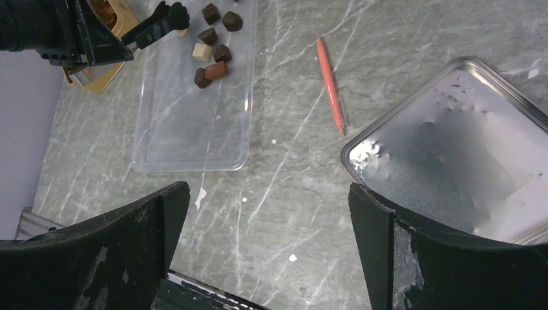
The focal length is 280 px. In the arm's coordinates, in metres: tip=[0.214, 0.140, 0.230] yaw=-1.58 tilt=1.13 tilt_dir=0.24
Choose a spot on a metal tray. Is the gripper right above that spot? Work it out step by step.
Metal tray: at (450, 155)
Spot straight below the gripper: (357, 201)
Gap right in the picture ~ 0.102 m
Gap up in the picture ~ 0.049 m
Picture right, in the arm's axes = (cos(yaw), sin(yaw)) = (cos(-1.58), sin(-1.58)) = (-0.009, -1.000)
Picture up, in the arm's axes = (-sin(yaw), cos(yaw)) = (1.000, -0.009)
Move = gap right * picture right + gap up * picture up = 0.102 * (-0.009, -1.000) + 0.049 * (1.000, -0.009) = (0.048, -0.102) m
New position = tip + move = (0.214, 0.140) + (0.048, -0.102) = (0.262, 0.038) m
Length of the move = sqrt(0.048**2 + (-0.102)**2) = 0.113 m
Lined up (within 0.02 m)? 0.113 >= 0.02, so no
